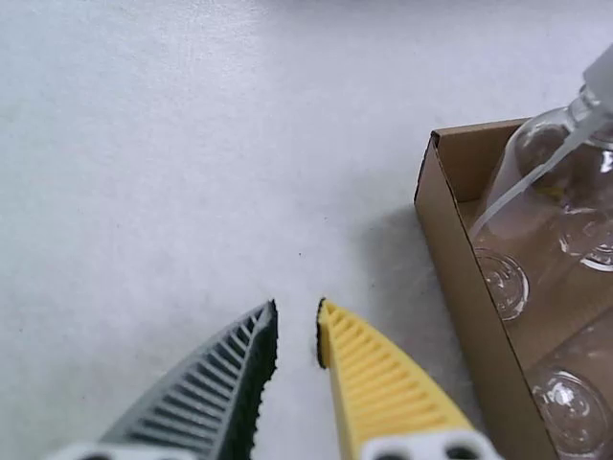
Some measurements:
<question>The point at (215, 224) is how far from the camera?
A) 16.2 in B) 8.8 in</question>
<answer>B</answer>
<question>Can you tell me which is farther away, the point at (294, 364) or the point at (380, 190)?
A) the point at (294, 364) B) the point at (380, 190)</question>
<answer>B</answer>
<question>How far back from the lens is the point at (491, 72)?
A) 7.7 in B) 11.2 in</question>
<answer>B</answer>
<question>quick q: the point at (8, 25) farther from cam than the point at (100, 393)?
A) No B) Yes</question>
<answer>B</answer>
<question>Let me know the depth of the point at (194, 291).
A) 1.9 in B) 3.9 in C) 0.9 in D) 8.0 in</question>
<answer>D</answer>
<question>Checking: how far is the point at (194, 291) from the point at (100, 393)?
A) 1.2 in B) 2.2 in C) 4.1 in D) 0.7 in</question>
<answer>B</answer>
<question>How far off is the point at (294, 364) from the point at (491, 72)?
A) 8.9 in B) 13.5 in</question>
<answer>A</answer>
